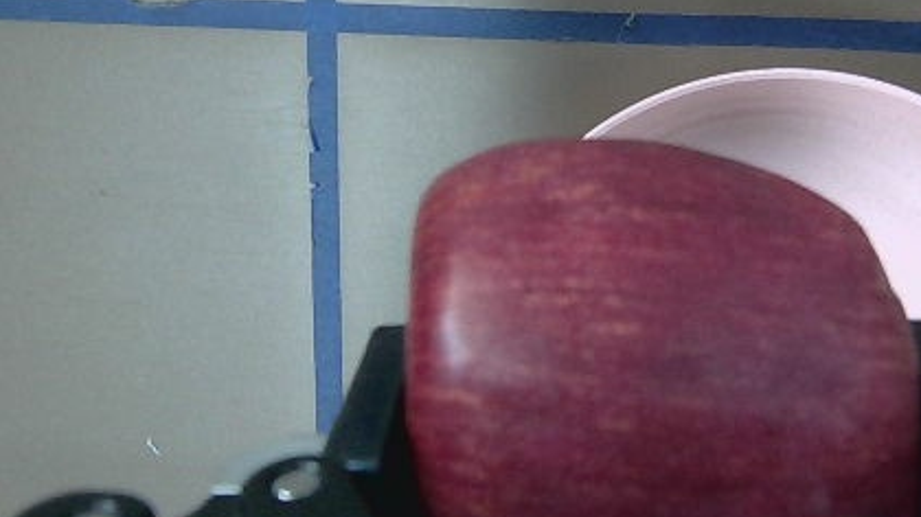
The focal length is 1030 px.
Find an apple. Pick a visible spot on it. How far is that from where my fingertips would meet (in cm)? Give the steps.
Where the fingertips would meet: pixel (651, 374), depth ≈ 15.9 cm
Apple: pixel (663, 364), depth ≈ 11.9 cm
Forward = object depth − fingertip depth = 11.9 − 15.9 = -4.0 cm
Right of the fingertips ≈ -0.1 cm
Down from the fingertips ≈ -1.1 cm
Total distance = √(forward² + right² + down²) = √((-4.0)² + (-0.1)² + (-1.1)²) = 4.1 cm
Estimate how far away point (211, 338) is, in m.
0.36
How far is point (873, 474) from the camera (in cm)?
12.3
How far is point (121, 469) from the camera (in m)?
0.38
